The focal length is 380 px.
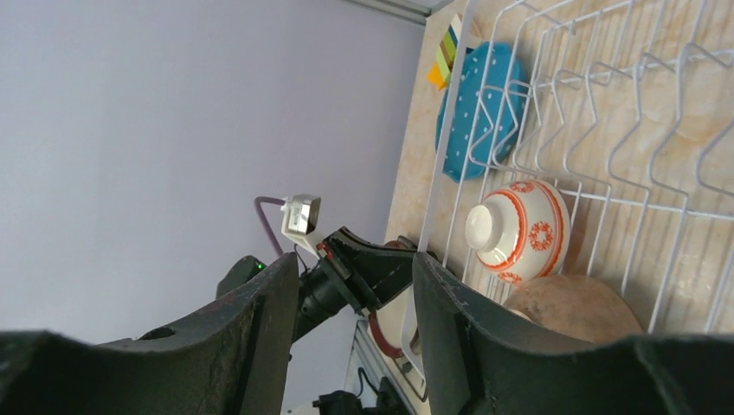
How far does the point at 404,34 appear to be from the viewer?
833 millimetres

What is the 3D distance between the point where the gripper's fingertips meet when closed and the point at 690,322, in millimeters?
270

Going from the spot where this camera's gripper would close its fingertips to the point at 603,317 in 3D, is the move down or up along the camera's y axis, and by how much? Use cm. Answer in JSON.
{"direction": "down", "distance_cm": 5.8}

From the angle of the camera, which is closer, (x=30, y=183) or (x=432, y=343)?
(x=432, y=343)

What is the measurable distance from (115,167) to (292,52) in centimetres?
41.4

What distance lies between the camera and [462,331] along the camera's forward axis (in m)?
0.08

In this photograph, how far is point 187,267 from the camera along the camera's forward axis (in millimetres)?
789

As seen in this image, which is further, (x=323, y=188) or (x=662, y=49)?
(x=323, y=188)

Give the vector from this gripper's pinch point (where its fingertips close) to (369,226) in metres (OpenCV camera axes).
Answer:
(0.008, 0.018, 0.743)

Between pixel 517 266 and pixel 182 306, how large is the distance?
719 millimetres

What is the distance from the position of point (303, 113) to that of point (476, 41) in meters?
0.39

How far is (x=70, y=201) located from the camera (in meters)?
0.70

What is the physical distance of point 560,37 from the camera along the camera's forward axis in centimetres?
41.9

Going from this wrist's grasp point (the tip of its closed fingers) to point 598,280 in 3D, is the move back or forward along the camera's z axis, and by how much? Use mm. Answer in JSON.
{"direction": "forward", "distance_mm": 163}

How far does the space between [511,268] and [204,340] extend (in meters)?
0.33

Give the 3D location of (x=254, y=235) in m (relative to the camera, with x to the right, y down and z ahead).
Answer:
(-0.248, 0.056, 0.818)

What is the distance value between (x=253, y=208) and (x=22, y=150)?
414 mm

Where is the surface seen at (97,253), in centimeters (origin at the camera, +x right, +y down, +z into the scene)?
(-53.5, 8.7, 73.3)

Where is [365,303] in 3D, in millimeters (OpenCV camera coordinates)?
(-2, 106, 424)

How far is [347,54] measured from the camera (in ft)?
2.64

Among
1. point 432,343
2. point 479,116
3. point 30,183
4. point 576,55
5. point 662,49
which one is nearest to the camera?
point 432,343

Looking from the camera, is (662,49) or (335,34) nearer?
(662,49)

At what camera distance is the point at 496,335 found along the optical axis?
73mm

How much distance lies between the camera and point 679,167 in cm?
28.6

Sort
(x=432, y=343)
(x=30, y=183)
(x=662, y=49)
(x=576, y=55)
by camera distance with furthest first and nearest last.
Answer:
(x=30, y=183) → (x=576, y=55) → (x=662, y=49) → (x=432, y=343)

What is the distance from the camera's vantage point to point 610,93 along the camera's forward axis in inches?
13.79

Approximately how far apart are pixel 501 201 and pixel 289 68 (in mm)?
579
